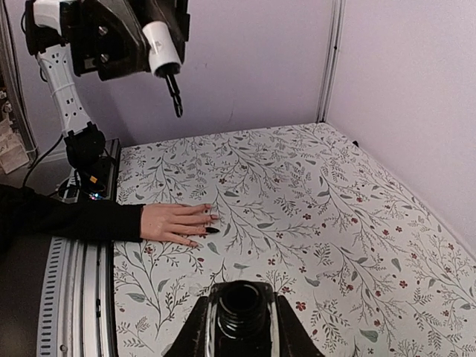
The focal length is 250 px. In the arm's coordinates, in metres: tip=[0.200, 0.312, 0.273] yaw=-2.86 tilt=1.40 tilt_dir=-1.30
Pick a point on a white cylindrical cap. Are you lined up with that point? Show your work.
White cylindrical cap: pixel (162, 53)
Spot straight below the gripper: (242, 306)
Offset right in the picture ~ -0.041 m
Offset up in the picture ~ 0.082 m
Picture right, in the arm's axes = (cos(yaw), sin(yaw)) = (cos(-2.86), sin(-2.86)) = (-0.961, -0.278)
Picture up, in the arm's axes = (-sin(yaw), cos(yaw)) = (0.278, -0.961)
Move = offset right * picture right + offset up * picture up = -0.041 * (-0.961, -0.278) + 0.082 * (0.278, -0.961) = (0.062, -0.067) m
New position = tip + move = (0.200, 0.312) + (0.062, -0.067) = (0.262, 0.245) m
Distance to move = sqrt(0.062**2 + (-0.067)**2) = 0.091 m
Lined up (within 0.02 m)? 0.091 >= 0.02, so no
